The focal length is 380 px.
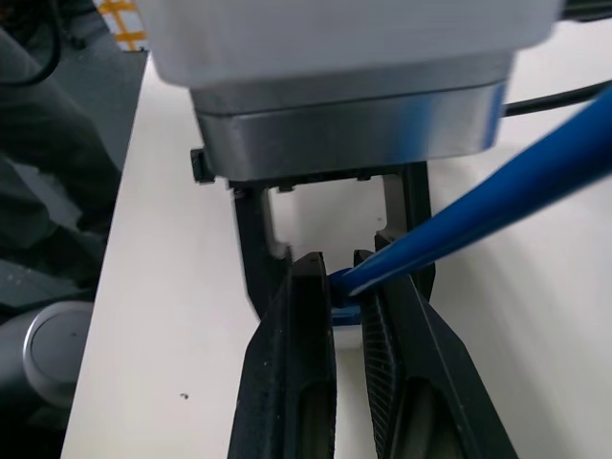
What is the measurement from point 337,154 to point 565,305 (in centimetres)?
12.9

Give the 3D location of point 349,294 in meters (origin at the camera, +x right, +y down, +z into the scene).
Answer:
(0.010, 0.013, 0.082)

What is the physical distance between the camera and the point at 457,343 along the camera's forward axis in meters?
0.065

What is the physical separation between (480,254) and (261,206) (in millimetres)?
106

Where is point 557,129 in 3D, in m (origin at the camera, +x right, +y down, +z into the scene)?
(0.027, -0.011, 0.040)

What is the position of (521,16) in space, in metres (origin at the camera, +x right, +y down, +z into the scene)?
(0.031, -0.031, 0.053)

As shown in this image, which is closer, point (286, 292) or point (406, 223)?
point (286, 292)

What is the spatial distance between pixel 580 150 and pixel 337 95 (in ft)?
0.127

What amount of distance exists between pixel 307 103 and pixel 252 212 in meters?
0.049

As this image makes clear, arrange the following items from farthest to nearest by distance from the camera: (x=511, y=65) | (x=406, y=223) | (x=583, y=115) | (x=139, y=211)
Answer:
(x=139, y=211), (x=406, y=223), (x=511, y=65), (x=583, y=115)

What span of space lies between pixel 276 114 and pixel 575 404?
140mm

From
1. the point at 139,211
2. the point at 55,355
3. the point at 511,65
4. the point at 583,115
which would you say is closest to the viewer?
the point at 583,115

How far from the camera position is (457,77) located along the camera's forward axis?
2.49 inches

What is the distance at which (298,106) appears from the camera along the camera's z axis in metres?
0.068

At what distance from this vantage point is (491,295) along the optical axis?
154 millimetres

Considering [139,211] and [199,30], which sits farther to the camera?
[139,211]

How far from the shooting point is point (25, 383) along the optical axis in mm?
265

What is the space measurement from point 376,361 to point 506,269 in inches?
4.48

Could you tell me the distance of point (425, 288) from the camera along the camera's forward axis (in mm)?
114

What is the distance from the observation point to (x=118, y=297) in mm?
175

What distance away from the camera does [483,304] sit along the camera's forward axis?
152mm

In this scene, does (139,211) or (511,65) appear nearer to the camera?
(511,65)

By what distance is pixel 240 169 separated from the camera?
7.6 cm
